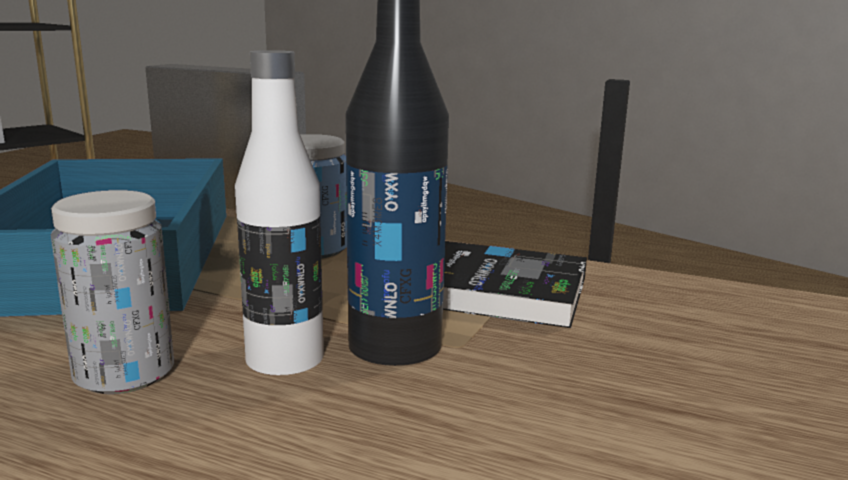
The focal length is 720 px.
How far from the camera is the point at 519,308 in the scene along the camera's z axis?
2.076 feet

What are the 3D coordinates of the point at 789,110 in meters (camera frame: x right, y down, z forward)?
(1.655, -0.587, 3.269)

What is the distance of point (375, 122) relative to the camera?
0.50 meters

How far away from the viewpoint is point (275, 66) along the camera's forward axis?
48.3 centimetres

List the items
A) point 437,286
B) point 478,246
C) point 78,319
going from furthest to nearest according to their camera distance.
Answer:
1. point 478,246
2. point 437,286
3. point 78,319

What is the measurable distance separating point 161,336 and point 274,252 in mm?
101

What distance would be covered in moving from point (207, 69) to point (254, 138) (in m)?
1.82

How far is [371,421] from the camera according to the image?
479 millimetres

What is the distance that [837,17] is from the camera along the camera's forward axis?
3.06m

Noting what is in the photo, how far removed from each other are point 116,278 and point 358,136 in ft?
0.61

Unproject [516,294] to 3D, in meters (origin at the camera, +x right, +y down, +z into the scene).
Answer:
(0.081, 0.048, 0.632)

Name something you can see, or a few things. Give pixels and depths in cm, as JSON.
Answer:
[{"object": "bottle", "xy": [279, 228], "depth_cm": 50.2}]

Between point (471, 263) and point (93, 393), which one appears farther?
point (471, 263)

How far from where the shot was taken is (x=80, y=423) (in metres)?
0.47

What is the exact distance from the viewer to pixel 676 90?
3.61 metres

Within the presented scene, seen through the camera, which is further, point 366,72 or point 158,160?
point 158,160

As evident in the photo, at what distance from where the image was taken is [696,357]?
0.58m

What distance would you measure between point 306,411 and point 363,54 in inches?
190.79
